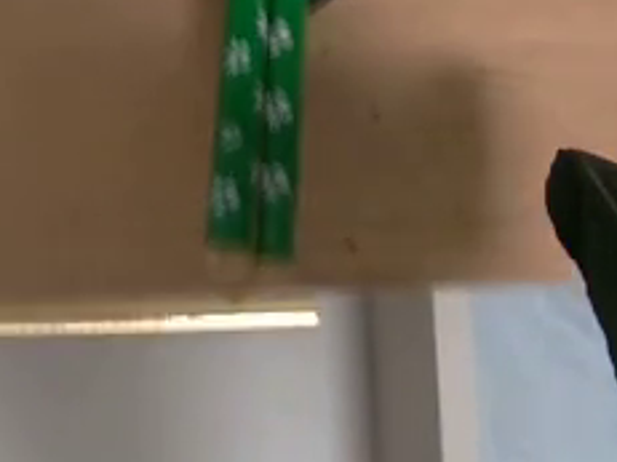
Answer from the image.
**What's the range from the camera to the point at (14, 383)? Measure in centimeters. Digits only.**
52.4

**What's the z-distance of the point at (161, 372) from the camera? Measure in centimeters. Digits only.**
53.7

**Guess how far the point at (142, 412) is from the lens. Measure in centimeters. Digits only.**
53.7

